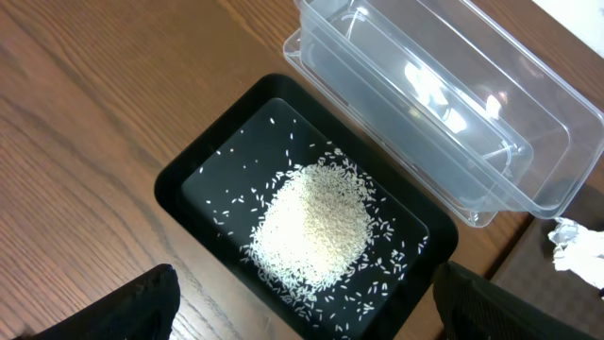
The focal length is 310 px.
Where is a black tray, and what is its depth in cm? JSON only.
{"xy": [240, 170], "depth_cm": 34.1}
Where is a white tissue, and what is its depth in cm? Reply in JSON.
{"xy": [579, 241], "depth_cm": 34.4}
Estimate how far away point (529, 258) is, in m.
0.360
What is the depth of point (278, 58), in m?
0.382
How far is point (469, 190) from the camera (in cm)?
32.3
